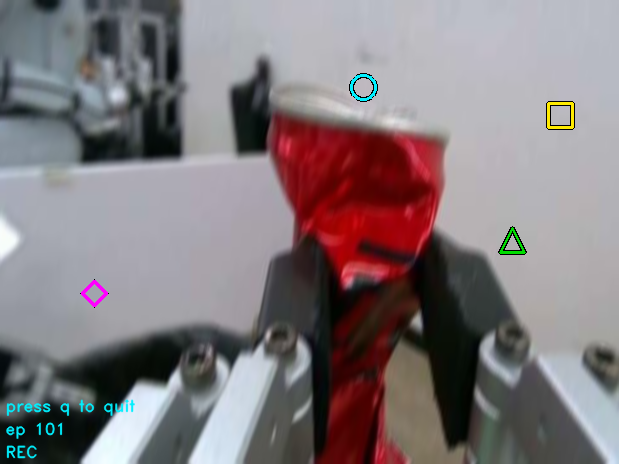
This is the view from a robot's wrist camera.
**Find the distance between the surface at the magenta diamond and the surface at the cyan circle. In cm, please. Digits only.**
90

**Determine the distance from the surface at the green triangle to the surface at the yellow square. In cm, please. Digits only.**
25

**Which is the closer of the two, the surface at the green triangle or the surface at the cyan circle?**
surface at the green triangle

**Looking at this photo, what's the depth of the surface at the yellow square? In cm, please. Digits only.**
94

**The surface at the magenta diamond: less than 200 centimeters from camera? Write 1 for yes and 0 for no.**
1

